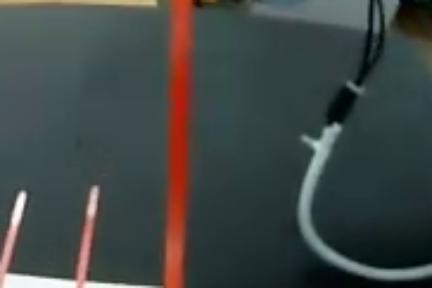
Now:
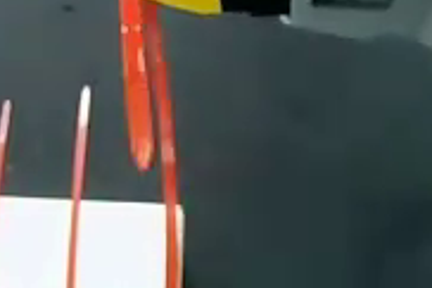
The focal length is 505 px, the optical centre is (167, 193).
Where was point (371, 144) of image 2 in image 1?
[369, 258]
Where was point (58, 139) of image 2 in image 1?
[66, 254]
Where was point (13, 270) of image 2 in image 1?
out of view
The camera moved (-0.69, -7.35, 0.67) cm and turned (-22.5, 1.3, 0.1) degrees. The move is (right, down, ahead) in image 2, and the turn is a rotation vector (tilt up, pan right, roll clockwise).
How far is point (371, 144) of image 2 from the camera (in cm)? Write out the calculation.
In image 1: (369, 258)
Lens distortion: too large to triangulate
Depth ≈ 45.5 cm
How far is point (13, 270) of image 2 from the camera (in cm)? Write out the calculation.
In image 1: out of view, so can't triangulate
Depth ≈ 29.4 cm
